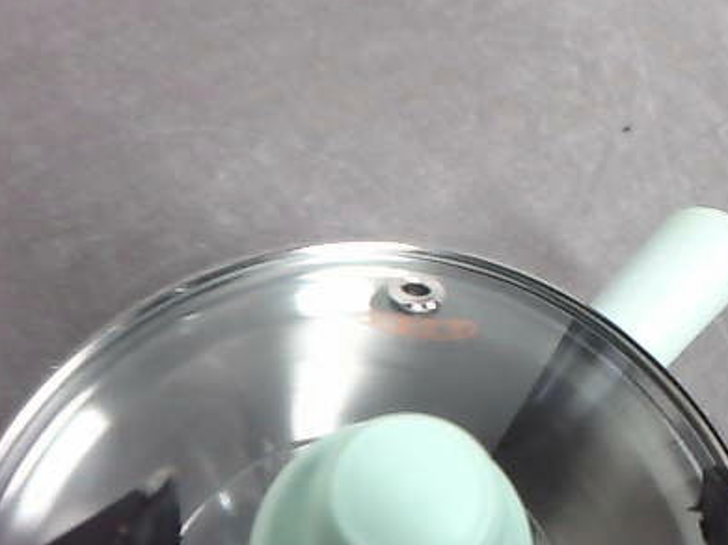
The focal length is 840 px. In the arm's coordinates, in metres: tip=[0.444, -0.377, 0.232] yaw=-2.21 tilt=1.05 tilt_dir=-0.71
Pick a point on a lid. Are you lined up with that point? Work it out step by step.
Lid: pixel (265, 354)
Going straight down, the gripper lands at: (444, 517)
Error right in the image ≈ -0.037 m
Error up in the image ≈ 0.058 m
Image right, in the arm's axes = (cos(yaw), sin(yaw)) = (cos(-2.21), sin(-2.21)) = (-0.597, -0.803)
Image up, in the arm's axes = (-sin(yaw), cos(yaw)) = (0.803, -0.597)
Move = error right × image right + error up × image up = -0.037 × (-0.597, -0.803) + 0.058 × (0.803, -0.597) = (0.069, -0.005) m
New position = tip + move = (0.444, -0.377) + (0.069, -0.005) = (0.513, -0.382) m
Length of the move = √(0.069² + (-0.005)²) = 0.069 m
Lined up (within 0.02 m)? 0.069 ≥ 0.02, so no
